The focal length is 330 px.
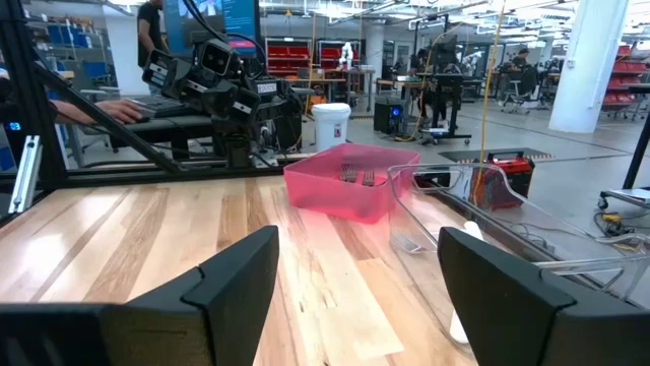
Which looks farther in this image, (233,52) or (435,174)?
(435,174)

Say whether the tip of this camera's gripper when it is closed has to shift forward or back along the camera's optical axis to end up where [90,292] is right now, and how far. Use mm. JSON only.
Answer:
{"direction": "forward", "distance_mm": 232}

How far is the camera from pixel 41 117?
0.60 m

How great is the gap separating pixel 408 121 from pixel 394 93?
1.612ft

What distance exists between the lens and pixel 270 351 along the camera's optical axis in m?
0.28

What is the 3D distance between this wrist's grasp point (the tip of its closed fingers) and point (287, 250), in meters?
0.34

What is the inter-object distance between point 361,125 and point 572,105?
3.18 m

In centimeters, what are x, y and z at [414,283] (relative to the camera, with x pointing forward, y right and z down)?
(37.8, 9.9, 11.3)

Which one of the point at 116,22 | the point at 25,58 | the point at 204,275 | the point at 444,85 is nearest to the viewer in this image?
the point at 204,275

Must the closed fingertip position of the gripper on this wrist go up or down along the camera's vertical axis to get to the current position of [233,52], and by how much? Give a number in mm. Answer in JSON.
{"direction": "up", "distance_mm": 239}

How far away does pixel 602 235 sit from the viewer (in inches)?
88.23

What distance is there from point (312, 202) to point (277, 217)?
2.69 inches

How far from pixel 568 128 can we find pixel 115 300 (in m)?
6.21

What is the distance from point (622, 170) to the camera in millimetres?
3640

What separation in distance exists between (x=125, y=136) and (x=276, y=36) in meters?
4.57

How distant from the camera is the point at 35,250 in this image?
1.339ft

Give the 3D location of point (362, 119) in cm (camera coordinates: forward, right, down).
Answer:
(534.6, 54.1, -106.3)

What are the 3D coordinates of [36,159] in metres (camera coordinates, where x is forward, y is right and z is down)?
(0.593, -0.533, -0.047)

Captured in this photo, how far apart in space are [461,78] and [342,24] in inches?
74.08

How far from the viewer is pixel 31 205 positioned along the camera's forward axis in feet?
1.85

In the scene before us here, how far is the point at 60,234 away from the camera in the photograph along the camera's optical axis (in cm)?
44.7

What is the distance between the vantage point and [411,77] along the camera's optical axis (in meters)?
4.74

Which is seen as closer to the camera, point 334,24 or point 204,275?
point 204,275

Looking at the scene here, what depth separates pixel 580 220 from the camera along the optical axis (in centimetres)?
244.0

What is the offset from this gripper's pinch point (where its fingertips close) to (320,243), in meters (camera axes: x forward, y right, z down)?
(0.345, -0.022, 0.062)

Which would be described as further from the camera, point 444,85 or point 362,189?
point 444,85

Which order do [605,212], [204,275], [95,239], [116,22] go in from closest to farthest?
[204,275]
[95,239]
[605,212]
[116,22]
